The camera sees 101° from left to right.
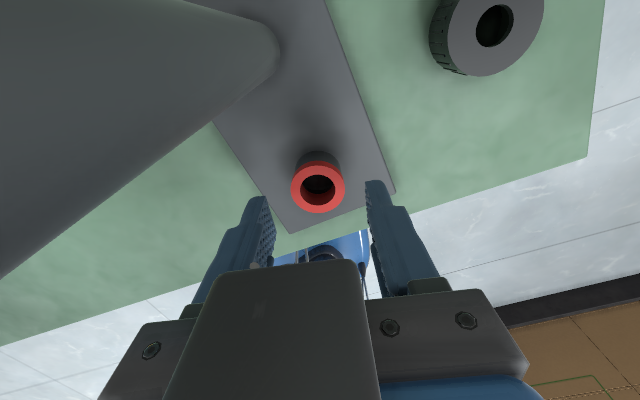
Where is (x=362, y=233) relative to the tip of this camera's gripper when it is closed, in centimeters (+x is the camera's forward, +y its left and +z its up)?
(68.8, -13.7, -10.3)

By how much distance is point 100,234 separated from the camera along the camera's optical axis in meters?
0.247

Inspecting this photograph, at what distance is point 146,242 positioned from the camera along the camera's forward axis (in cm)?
25.2

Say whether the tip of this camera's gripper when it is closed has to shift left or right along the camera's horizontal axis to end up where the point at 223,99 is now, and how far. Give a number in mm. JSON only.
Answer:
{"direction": "left", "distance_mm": 25}

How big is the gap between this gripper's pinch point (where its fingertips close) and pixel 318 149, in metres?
0.055

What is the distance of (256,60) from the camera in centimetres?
10.1

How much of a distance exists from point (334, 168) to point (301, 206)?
36mm

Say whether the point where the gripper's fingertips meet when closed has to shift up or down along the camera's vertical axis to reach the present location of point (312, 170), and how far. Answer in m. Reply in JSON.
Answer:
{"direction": "up", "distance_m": 0.024}

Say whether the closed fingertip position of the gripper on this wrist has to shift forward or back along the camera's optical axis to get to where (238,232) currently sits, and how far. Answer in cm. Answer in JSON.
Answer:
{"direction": "back", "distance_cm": 3.5}

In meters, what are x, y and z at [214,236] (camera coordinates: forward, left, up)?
(0.249, 0.100, -0.034)

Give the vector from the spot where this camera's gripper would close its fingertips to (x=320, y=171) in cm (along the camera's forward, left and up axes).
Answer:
(1.4, -0.1, 2.3)

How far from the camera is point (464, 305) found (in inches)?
2.57

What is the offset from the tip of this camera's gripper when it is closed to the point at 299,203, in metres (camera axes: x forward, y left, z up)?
(0.027, 0.013, 0.002)

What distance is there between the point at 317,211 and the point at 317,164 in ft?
0.117

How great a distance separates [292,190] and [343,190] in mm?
35

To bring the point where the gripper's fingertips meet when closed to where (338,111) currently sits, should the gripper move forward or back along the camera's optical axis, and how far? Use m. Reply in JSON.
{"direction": "forward", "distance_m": 0.021}

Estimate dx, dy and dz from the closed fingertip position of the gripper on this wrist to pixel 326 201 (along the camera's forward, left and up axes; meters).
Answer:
(0.029, -0.006, 0.004)

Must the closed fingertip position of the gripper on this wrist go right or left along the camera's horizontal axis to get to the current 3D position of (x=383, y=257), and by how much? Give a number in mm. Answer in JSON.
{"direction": "right", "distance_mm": 25}

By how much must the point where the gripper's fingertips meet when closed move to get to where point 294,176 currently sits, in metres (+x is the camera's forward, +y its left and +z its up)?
(0.017, 0.016, 0.020)

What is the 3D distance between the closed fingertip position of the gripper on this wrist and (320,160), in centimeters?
3.8
